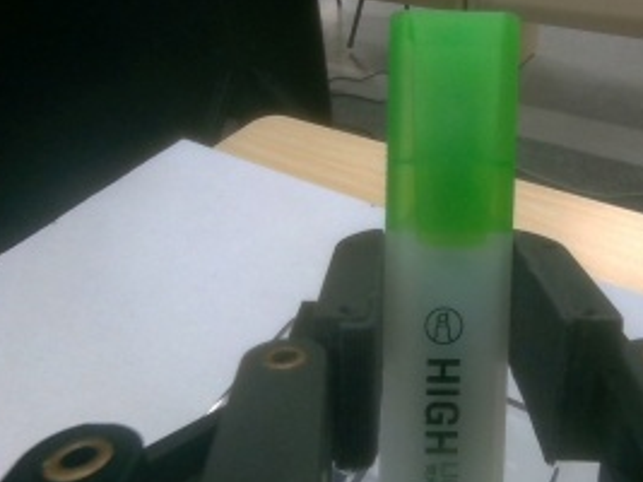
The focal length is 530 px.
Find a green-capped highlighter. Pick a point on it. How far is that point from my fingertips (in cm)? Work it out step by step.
Where the fingertips would meet: at (440, 267), depth ≈ 11.2 cm
Green-capped highlighter: at (453, 49), depth ≈ 8.0 cm
Forward = object depth − fingertip depth = 8.0 − 11.2 = -3.2 cm
Right of the fingertips ≈ 0.0 cm
Down from the fingertips ≈ -3.5 cm
Total distance = √(forward² + right² + down²) = √((-3.2)² + 0.0² + (-3.5)²) = 4.7 cm
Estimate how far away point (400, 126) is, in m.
0.084
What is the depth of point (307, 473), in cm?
4.9
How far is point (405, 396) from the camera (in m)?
0.089
